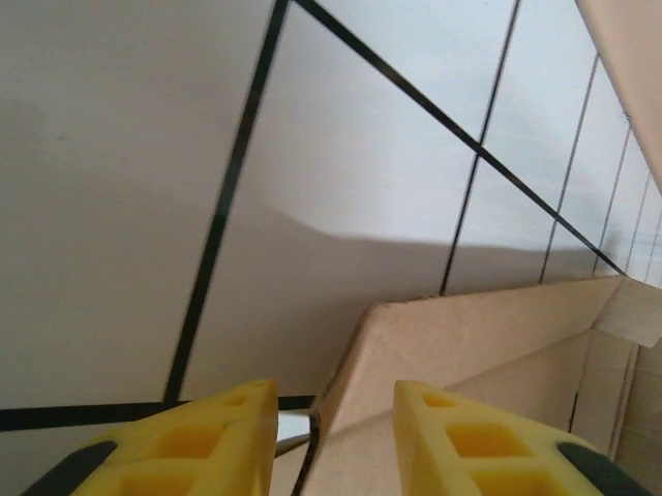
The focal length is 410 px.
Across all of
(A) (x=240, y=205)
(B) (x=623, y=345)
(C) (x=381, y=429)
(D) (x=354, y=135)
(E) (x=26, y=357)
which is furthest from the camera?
(B) (x=623, y=345)

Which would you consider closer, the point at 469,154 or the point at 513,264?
the point at 469,154

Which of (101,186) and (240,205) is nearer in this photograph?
(101,186)

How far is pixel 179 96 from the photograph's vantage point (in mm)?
82

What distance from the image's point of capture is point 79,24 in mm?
69

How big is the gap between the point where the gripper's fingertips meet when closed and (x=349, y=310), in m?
0.04

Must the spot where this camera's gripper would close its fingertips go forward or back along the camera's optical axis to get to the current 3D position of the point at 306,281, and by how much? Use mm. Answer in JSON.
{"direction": "forward", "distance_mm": 19}

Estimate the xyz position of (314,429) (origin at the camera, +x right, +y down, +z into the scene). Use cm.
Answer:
(-0.4, 5.4, 12.4)

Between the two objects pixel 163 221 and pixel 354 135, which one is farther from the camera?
pixel 354 135

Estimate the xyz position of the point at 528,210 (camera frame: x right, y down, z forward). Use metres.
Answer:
(0.099, -0.020, 0.203)

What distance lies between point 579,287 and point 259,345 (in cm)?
21.5

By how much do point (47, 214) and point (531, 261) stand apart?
21.4 cm

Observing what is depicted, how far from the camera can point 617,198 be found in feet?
1.02

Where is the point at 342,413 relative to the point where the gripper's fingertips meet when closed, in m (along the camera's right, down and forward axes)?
(0.003, 0.015, 0.029)

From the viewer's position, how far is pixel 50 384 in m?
0.07

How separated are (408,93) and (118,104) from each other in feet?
0.28

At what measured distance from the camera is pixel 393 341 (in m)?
0.12

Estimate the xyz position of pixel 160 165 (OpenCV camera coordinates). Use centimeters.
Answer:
(-3.4, -1.7, 8.1)

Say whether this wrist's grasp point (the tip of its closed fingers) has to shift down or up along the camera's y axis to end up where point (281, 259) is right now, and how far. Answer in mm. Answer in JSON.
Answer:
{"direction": "up", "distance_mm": 32}

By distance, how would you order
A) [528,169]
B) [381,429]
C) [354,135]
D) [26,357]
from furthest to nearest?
[528,169] → [381,429] → [354,135] → [26,357]

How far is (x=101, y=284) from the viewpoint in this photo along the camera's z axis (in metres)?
0.08

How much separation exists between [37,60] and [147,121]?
1.9 cm

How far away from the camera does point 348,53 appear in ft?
0.36

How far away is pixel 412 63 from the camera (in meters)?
0.13

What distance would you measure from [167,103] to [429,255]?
103 mm

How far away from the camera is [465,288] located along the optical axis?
174 mm

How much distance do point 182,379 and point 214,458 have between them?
0.04 m
